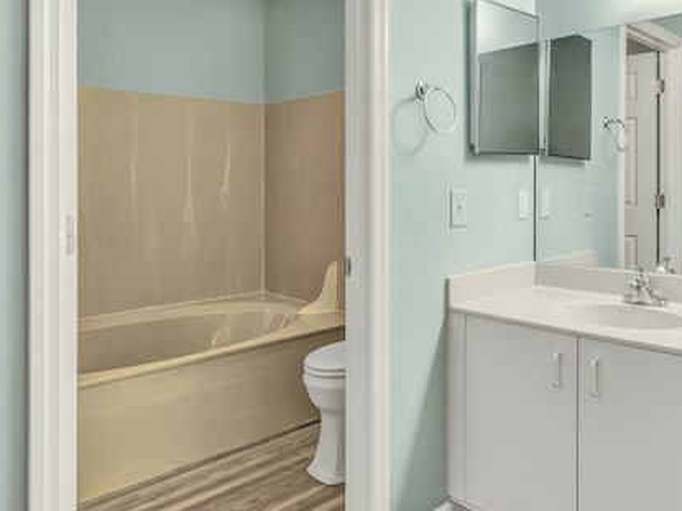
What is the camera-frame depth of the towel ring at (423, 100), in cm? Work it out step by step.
Opposite edges: (424, 81), (445, 135)
Actual span across the view ≈ 19.6 cm
Apparent span = √((445 − 424)² + (135 − 81)²) = 58 px
Focal length ≈ 570 px
Distance = focal length × actual span / apparent span = 570 × 19.6 / 58 = 192.6 cm
